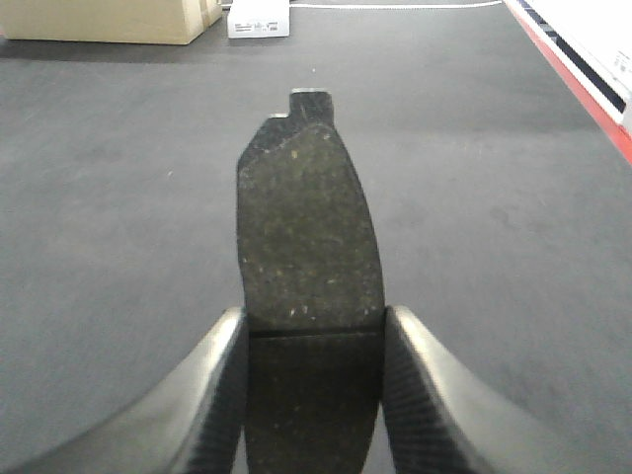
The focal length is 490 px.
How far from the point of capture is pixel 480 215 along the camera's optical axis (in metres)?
0.560

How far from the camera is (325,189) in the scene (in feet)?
0.396

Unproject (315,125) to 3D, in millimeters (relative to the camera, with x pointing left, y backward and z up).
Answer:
(0, -123, 24)

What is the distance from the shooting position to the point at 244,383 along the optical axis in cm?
11.6

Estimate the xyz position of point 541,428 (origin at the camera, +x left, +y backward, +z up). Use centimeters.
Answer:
(-3.4, -7.5, -3.2)

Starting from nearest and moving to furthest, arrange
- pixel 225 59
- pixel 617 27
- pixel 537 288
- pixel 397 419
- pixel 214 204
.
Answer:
pixel 397 419, pixel 537 288, pixel 214 204, pixel 617 27, pixel 225 59

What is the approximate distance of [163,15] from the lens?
1063 mm

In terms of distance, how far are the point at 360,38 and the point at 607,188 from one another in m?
0.692

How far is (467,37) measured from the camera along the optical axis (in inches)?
43.01

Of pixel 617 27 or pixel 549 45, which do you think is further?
pixel 549 45

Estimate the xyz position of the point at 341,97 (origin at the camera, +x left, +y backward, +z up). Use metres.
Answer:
(-0.045, -0.849, 0.216)

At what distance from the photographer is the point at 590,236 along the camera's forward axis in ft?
1.721

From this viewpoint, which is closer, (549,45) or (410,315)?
(410,315)

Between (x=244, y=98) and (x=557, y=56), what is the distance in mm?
624

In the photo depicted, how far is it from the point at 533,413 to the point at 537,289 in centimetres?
13.4

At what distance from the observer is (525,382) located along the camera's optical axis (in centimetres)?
38.7

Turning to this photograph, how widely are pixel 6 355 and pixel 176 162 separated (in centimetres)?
33.1

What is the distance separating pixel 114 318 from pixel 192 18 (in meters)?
0.847

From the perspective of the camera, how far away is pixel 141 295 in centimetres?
47.5

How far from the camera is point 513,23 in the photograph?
1.158m

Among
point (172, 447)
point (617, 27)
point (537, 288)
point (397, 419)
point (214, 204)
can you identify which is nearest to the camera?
point (172, 447)

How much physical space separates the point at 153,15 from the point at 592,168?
0.913 m

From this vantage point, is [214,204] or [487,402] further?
[214,204]
